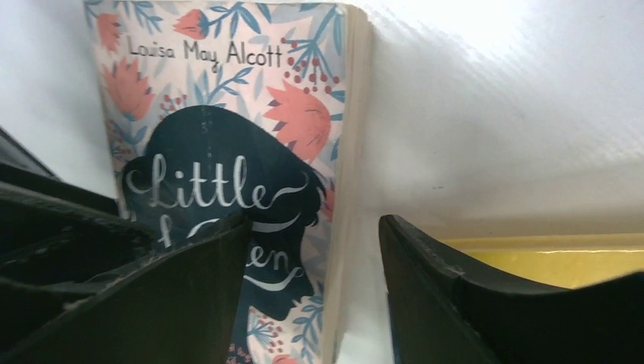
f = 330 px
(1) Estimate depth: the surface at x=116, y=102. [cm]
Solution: 15.8
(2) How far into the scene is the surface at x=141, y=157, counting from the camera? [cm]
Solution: 16.3
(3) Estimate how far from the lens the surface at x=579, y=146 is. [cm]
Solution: 14.7
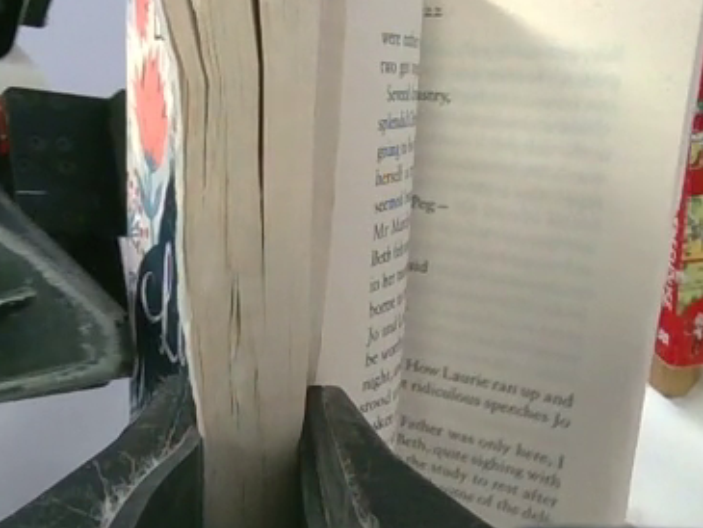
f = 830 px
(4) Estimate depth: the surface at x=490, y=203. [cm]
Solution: 18.2
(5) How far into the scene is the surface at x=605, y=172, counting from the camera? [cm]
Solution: 17.7
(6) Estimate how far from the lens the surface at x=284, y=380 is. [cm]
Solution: 11.6
